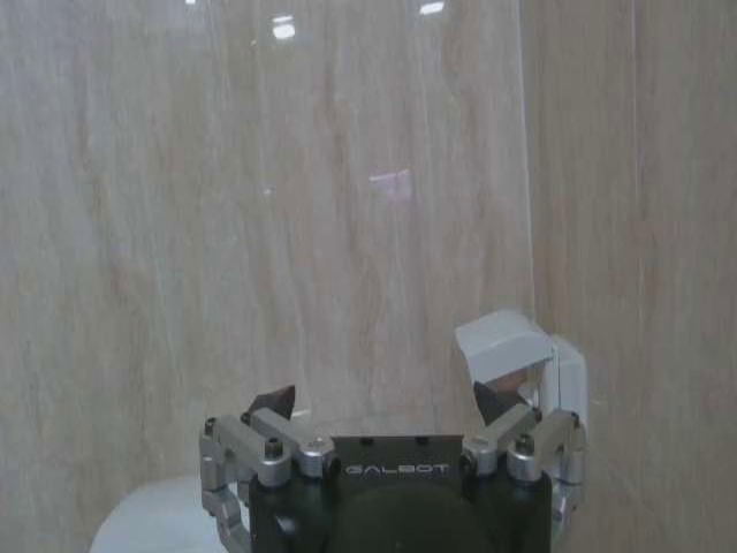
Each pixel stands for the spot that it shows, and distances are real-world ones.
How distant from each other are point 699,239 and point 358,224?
0.421 metres

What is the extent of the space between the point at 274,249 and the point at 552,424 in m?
0.519

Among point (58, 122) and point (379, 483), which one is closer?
point (379, 483)

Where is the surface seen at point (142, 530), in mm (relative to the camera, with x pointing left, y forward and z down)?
(311, 503, 252)

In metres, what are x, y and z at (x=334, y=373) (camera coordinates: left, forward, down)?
(0.064, 0.636, 0.117)

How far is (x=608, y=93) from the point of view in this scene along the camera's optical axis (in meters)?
0.401

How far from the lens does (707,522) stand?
0.321 m

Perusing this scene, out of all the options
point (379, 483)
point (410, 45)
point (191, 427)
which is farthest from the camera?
point (191, 427)

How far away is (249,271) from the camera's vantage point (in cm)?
61.6

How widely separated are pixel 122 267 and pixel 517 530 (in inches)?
26.75

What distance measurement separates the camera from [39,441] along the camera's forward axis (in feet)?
2.140

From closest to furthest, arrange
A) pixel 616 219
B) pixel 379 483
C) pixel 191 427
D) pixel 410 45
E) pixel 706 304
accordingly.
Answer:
pixel 379 483 < pixel 706 304 < pixel 616 219 < pixel 410 45 < pixel 191 427

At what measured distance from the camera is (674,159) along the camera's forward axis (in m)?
0.324

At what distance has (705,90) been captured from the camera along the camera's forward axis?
293mm

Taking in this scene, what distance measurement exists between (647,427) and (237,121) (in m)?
0.616

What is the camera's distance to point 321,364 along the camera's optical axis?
634mm

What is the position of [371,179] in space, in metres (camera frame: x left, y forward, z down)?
(0.002, 0.600, -0.123)

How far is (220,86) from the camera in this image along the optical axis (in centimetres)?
59.0

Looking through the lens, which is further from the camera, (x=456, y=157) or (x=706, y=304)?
(x=456, y=157)

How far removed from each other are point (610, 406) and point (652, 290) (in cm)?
12.7

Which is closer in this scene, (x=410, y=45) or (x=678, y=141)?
(x=678, y=141)

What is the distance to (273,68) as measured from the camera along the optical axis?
1.925 ft

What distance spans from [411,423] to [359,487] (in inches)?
21.01
